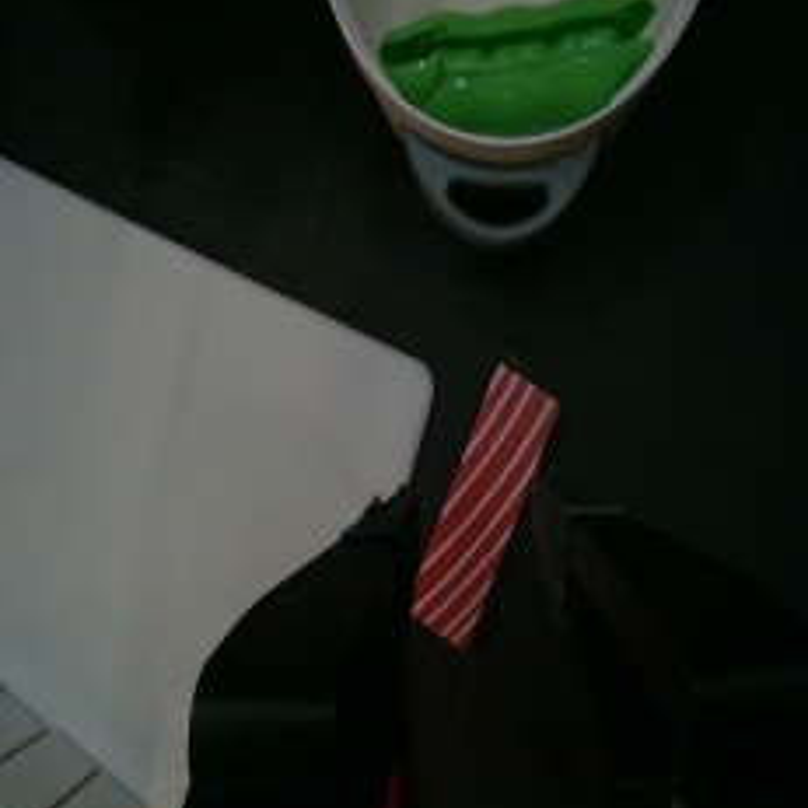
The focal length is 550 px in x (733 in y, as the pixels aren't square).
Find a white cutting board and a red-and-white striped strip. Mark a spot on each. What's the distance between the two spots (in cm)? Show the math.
White cutting board: at (159, 397), depth ≈ 21.7 cm
Red-and-white striped strip: at (484, 508), depth ≈ 20.0 cm
Gap in the image plane ≈ 13.2 cm
Depth gap = 21.7 - 20.0 = 1.7 cm
Distance = √(gap in the image plane² + depth gap²) = √(13.2² + 1.7²) = 13.3 cm
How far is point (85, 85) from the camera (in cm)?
22.7
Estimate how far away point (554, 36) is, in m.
0.18
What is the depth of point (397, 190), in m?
0.21
